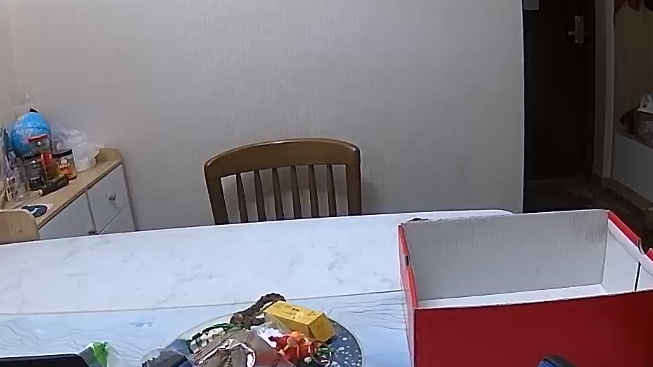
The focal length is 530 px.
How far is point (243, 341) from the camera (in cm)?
52.4
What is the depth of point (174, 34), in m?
1.44
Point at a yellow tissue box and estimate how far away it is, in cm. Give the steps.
Pixel: (286, 316)
Edges: (264, 311), (333, 330)
Size in the image = √((333 − 264)² + (330 − 311)²) = 72 px
Actual size ≈ 8.6 cm
Depth = focal length × actual size / size in the image = 530 × 8.6 / 72 = 63.3 cm
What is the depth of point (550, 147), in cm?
328.6
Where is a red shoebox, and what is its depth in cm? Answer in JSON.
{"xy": [566, 303], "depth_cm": 45.1}
